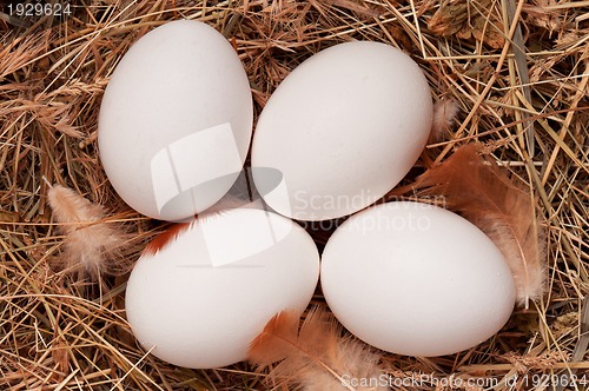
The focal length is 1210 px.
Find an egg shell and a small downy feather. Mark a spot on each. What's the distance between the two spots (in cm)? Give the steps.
Egg shell: pixel (176, 121), depth ≈ 34.2 cm
Small downy feather: pixel (492, 212), depth ≈ 36.1 cm
Offset in the image plane ≈ 9.6 cm
Depth offset = 36.1 − 34.2 = 1.9 cm
Straight-line distance = √(offset in the image plane² + depth offset²) = √(9.6² + 1.9²) = 9.8 cm
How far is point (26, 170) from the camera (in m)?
0.381
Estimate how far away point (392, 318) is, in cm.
34.2
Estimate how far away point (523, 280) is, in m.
0.357
